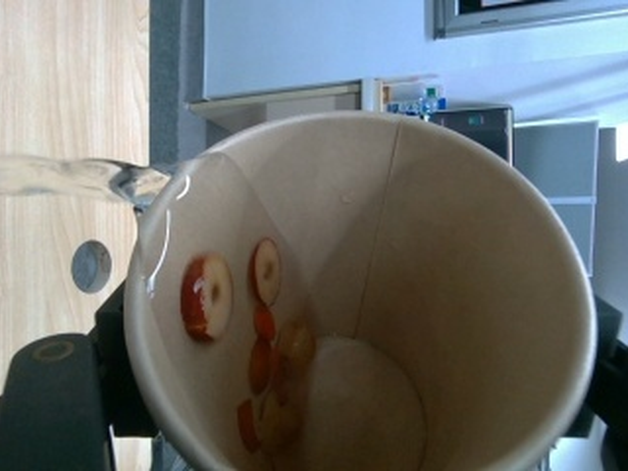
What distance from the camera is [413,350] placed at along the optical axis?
0.137m

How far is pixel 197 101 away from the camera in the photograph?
159.9 centimetres

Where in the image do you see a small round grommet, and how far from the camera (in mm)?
(89, 265), 384 mm

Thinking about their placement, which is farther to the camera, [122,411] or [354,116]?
[354,116]

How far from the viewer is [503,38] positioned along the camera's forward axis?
4.316ft

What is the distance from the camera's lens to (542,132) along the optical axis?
1.952 meters

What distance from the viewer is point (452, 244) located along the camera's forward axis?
103 millimetres

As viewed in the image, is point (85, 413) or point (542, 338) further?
point (542, 338)

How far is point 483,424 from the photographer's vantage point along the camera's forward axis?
0.085 m

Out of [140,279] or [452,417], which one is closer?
[140,279]

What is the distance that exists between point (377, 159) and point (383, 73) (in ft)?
4.669

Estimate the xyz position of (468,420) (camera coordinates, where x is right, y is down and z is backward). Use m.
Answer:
(0.034, 0.041, -0.096)

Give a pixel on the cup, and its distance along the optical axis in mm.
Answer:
(475, 258), 96 mm

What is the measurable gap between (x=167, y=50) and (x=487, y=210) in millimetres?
1632

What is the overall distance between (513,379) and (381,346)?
73 mm

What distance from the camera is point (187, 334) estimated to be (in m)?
0.084

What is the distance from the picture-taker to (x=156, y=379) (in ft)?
0.198

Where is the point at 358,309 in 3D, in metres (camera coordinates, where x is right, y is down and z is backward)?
(0.015, 0.025, -0.148)

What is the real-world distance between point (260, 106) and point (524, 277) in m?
1.618

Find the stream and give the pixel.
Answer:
(32, 177)
